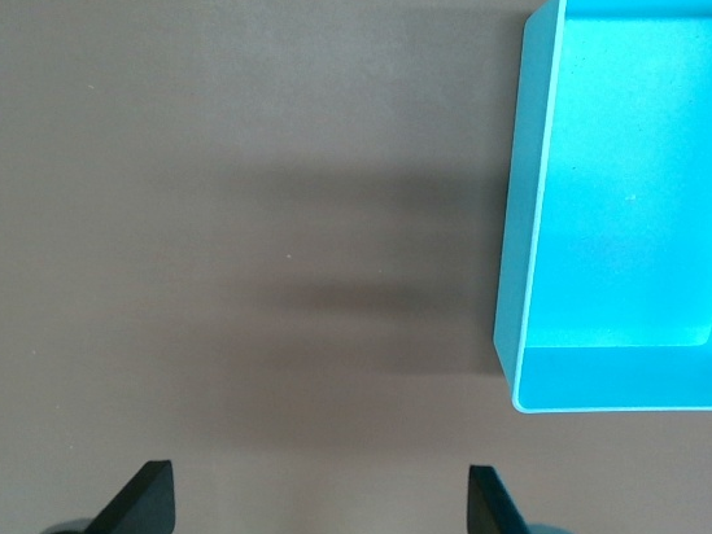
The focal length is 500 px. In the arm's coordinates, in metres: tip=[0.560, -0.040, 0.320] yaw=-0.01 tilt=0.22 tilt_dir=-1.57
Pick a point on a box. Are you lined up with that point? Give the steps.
Box: pixel (518, 241)
Where the gripper would land: (341, 246)
Gap right in the picture ≈ 0.145 m
Gap up in the picture ≈ 0.015 m
Picture right, in the arm's axes = (cos(yaw), sin(yaw)) = (cos(-0.01), sin(-0.01)) = (1.000, -0.010)
Picture up, in the arm's axes = (-sin(yaw), cos(yaw)) = (0.010, 1.000)
Move = gap right × picture right + gap up × picture up = 0.145 × (1.000, -0.010) + 0.015 × (0.010, 1.000) = (0.145, 0.014) m
New position = tip + move = (0.560, -0.040) + (0.145, 0.014) = (0.705, -0.026) m
Distance to move = √(0.145² + 0.014²) = 0.146 m
Lined up (within 0.02 m)? 0.146 ≥ 0.02, so no
